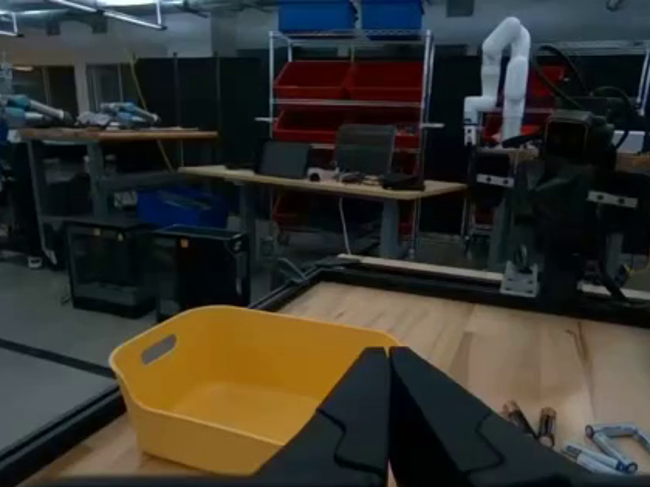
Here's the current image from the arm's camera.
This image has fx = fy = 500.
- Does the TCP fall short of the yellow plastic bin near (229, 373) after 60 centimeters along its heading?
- no
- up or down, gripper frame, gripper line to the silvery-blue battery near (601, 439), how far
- 20.9 centimeters down in the tool frame.
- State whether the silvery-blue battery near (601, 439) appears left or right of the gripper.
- I'd say right.
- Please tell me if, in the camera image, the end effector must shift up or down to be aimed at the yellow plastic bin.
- Down, in the camera frame.
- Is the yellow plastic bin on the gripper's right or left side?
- Left, that's it.
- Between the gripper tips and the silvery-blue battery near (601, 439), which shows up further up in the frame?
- In the frame, the gripper tips appear further up.
